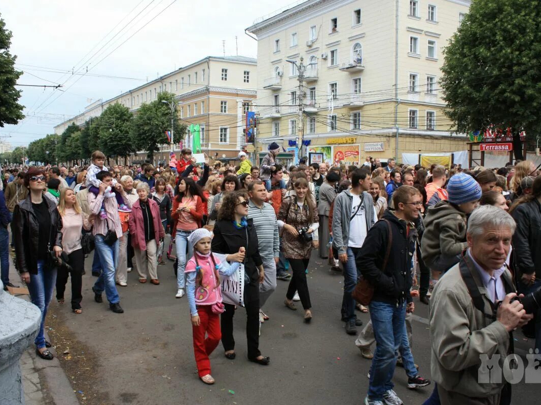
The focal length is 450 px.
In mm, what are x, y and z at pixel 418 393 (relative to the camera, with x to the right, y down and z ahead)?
(1386, 1793, 4243)

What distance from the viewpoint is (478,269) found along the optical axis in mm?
2318

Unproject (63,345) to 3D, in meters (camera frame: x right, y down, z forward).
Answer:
(-2.48, 1.71, 5.34)

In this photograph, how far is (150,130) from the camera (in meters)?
55.1

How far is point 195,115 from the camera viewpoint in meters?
66.2

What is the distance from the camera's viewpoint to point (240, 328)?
599cm

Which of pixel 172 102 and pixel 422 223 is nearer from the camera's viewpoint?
pixel 422 223

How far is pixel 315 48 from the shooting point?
4385 cm

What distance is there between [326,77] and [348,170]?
32.1 meters

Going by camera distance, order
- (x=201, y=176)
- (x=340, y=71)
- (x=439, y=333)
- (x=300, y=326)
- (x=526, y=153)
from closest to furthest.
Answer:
(x=439, y=333), (x=300, y=326), (x=201, y=176), (x=526, y=153), (x=340, y=71)

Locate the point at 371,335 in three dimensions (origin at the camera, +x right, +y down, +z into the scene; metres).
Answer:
(1.08, 1.42, 4.81)

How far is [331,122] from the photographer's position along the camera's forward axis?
4252 cm

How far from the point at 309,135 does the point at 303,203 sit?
3949cm

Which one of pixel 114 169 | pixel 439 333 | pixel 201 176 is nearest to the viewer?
pixel 439 333

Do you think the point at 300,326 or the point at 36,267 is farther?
the point at 300,326

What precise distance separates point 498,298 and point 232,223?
3102 mm

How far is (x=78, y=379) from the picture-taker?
448 centimetres

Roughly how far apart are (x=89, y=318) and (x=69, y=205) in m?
1.61

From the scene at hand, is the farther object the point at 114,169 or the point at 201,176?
the point at 114,169

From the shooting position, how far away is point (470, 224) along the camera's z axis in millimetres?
2416

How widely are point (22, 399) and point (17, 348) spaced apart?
0.91ft

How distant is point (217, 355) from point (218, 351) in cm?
14

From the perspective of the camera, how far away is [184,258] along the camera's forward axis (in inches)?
297
